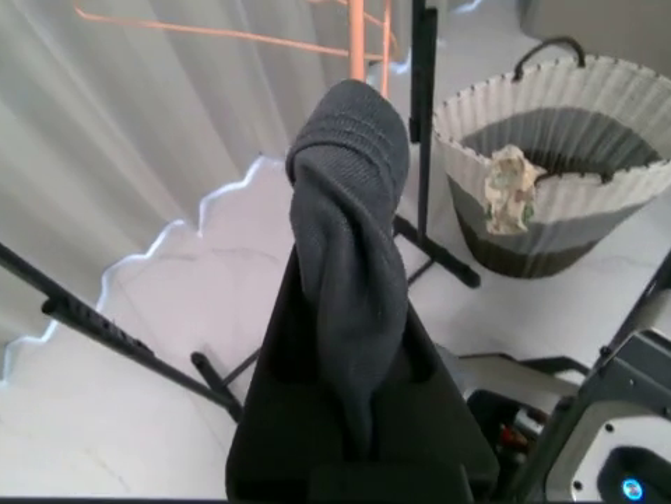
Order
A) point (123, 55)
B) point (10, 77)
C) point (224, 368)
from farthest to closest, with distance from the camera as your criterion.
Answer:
point (224, 368), point (123, 55), point (10, 77)

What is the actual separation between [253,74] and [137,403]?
3.305 ft

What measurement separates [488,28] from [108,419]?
1941 mm

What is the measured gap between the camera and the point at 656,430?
1.420 ft

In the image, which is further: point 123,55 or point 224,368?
point 224,368

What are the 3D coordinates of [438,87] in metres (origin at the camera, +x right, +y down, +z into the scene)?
(0.377, -0.611, 1.735)

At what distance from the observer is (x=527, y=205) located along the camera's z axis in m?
0.96

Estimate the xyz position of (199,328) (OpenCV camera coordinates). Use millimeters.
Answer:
(-415, 232, 1351)

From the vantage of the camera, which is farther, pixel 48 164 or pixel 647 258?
pixel 647 258

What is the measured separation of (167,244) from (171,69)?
0.60 m

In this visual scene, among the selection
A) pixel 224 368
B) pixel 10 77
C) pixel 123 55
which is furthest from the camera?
pixel 224 368

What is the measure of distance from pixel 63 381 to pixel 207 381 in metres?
0.48

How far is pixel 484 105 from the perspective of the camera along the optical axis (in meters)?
1.15

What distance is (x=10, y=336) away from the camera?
4.431ft

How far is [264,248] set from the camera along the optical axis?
146.1 centimetres

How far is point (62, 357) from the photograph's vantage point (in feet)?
4.44

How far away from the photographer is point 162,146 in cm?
130.2

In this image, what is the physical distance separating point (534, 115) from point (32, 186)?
51.44 inches

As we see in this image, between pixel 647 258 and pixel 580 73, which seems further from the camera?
pixel 647 258

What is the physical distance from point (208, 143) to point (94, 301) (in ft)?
2.09

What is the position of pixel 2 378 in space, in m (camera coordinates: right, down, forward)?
(-1.047, 0.399, 1.327)

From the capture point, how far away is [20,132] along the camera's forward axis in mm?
997

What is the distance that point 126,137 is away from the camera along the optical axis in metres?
1.18
